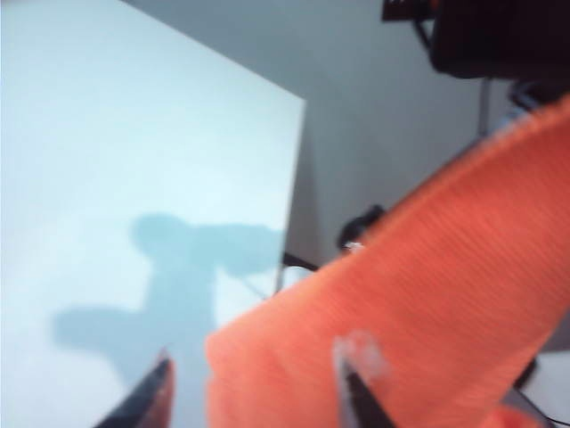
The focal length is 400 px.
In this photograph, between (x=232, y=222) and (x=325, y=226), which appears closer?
(x=232, y=222)

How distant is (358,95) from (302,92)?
159 mm

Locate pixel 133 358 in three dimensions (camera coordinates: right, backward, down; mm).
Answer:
(-136, -348, 123)

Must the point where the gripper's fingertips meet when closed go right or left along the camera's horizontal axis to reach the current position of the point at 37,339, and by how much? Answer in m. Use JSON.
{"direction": "left", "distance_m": 0.193}

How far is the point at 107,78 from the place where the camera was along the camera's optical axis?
66.3 cm

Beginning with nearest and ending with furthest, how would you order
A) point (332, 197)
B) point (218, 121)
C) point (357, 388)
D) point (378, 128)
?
1. point (357, 388)
2. point (218, 121)
3. point (378, 128)
4. point (332, 197)

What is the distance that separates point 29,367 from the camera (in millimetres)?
305

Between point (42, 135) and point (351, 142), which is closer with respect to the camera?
point (42, 135)

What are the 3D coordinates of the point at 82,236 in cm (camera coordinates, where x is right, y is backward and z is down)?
(-21.4, -41.4, 2.2)

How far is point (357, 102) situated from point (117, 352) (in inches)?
38.25

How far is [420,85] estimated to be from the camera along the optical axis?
3.587ft

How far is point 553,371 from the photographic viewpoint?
57.8 centimetres

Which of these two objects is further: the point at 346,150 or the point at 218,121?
the point at 346,150

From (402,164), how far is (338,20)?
455 millimetres

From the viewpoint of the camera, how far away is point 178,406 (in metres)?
0.337

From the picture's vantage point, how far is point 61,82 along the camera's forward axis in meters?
0.595

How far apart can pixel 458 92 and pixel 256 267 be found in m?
0.858

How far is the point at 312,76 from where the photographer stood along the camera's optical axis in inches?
44.15

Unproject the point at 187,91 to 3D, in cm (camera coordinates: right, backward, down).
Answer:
(-19.9, -76.7, -23.4)

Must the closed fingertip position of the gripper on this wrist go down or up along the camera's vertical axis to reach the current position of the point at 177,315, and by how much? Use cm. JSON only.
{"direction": "down", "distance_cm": 6.1}

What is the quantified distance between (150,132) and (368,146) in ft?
2.499

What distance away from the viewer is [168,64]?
81.3 cm

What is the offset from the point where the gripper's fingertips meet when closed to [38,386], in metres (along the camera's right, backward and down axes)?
(-0.178, -0.204, 0.089)

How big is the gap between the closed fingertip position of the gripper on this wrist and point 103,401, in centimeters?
27.8

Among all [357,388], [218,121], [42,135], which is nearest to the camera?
[357,388]

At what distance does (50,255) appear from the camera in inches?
15.04

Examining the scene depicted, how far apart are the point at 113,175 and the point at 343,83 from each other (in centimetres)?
78.3
